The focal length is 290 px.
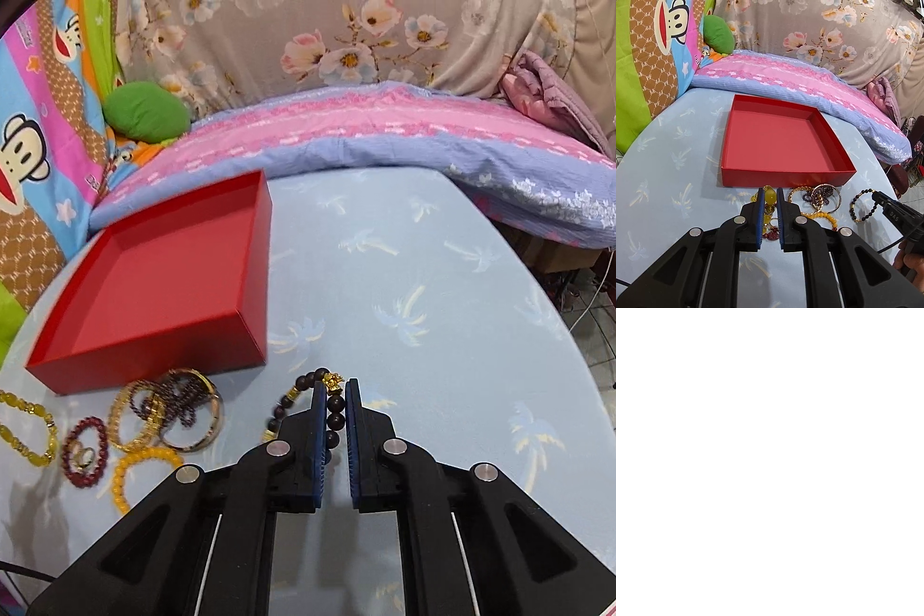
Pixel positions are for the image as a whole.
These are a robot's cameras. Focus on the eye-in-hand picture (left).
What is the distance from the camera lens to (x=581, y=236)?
0.344 m

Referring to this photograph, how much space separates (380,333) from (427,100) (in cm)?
97.7

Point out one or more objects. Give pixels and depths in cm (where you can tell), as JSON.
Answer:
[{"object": "orange bead bracelet", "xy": [145, 466]}, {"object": "green cushion", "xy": [145, 111], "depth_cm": 69.7}]

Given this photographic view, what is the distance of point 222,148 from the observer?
54.6 centimetres

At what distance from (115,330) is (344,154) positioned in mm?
375

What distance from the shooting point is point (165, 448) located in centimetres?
15.6

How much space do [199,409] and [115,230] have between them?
1.049ft

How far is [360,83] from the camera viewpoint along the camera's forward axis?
0.904 metres

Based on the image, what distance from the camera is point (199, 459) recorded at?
0.498 feet

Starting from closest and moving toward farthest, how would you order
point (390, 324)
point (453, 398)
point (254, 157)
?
point (453, 398) < point (390, 324) < point (254, 157)

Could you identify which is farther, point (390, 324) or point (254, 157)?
point (254, 157)

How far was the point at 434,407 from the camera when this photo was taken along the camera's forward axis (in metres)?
0.146

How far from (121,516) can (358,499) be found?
0.173 meters

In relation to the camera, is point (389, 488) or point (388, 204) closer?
point (389, 488)

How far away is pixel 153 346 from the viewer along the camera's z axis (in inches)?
6.51

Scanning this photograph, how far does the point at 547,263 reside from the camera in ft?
1.506

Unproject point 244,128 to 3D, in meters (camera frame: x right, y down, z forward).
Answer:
(-0.179, -0.475, 0.664)

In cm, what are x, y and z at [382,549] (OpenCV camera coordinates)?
(3.2, 11.4, 10.0)
